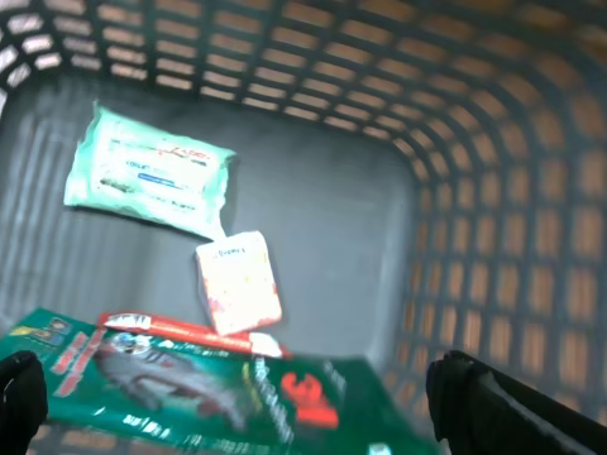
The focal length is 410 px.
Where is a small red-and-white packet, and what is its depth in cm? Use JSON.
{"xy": [234, 258], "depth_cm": 32.9}
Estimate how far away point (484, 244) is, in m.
0.289
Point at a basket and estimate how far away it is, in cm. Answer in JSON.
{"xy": [431, 121], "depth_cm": 31.1}
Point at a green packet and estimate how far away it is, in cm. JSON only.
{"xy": [192, 397], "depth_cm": 25.3}
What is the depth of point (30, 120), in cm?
33.0
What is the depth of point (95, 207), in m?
0.337
